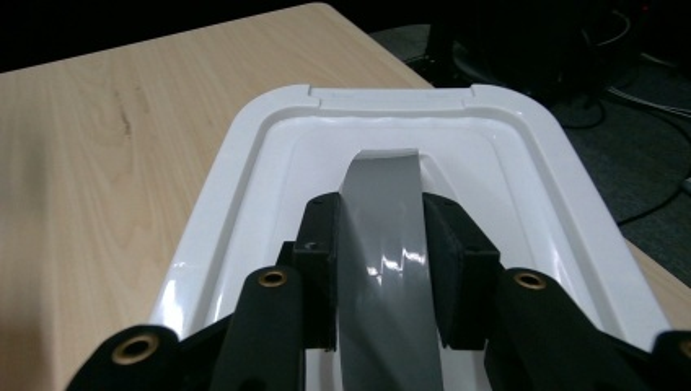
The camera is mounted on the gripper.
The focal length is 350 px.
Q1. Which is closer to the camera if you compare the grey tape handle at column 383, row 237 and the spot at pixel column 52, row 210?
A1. the grey tape handle at column 383, row 237

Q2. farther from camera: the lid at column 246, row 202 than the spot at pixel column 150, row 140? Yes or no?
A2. no

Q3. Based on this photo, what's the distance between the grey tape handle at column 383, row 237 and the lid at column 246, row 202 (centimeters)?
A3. 8 cm

